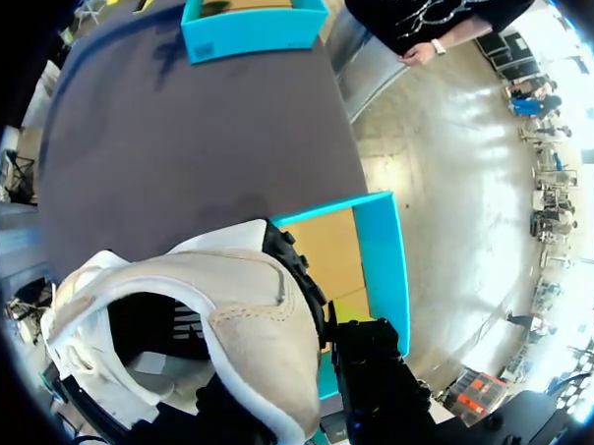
1. What's the distance from my viewpoint to the shoebox located at <382, 263>? Answer in inches. Number only.
14.8
2. The shoe located at <223, 316> vs the spot at <411, 102>: is the first one farther from the camera? Answer yes or no.
no
3. Could you estimate how far the spot at <415, 253> is from the camera? Answer in inches. Number only.
58.4
